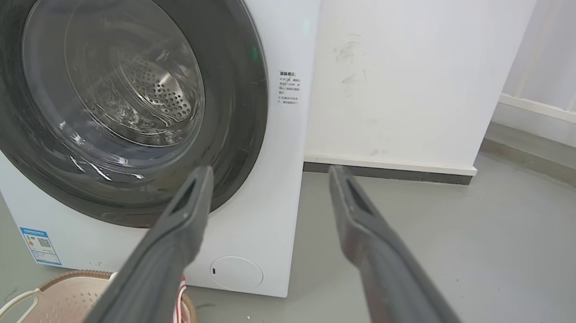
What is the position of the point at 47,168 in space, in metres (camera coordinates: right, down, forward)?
(-0.422, 0.012, 0.485)

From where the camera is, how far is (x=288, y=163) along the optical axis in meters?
0.488

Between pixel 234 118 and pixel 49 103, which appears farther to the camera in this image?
pixel 49 103

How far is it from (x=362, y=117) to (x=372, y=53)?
21.3 cm

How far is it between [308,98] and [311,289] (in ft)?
1.622

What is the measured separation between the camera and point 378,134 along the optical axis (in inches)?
42.91

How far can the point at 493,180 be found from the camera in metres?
1.217

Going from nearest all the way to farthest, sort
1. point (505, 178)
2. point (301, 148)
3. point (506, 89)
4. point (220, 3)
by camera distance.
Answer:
1. point (220, 3)
2. point (301, 148)
3. point (505, 178)
4. point (506, 89)

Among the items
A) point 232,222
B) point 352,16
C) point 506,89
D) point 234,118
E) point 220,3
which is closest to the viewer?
point 220,3

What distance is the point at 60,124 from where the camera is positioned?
1.632 feet

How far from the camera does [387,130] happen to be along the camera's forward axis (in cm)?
108.1

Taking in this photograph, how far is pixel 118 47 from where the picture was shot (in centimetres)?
45.0

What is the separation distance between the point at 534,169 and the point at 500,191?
329mm

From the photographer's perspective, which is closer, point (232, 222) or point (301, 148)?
point (301, 148)

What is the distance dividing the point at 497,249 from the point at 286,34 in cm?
88.6

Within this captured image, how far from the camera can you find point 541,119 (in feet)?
4.770

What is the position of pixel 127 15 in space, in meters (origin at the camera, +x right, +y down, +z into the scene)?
(-0.233, -0.212, 0.409)

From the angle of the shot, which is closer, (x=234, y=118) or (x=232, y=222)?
(x=234, y=118)

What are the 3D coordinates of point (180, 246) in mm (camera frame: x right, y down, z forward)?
(-30, 23, 80)

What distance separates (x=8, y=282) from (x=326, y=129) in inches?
39.54

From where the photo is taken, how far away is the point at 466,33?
918 mm

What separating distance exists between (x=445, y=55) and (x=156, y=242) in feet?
3.530

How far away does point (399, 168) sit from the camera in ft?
3.741
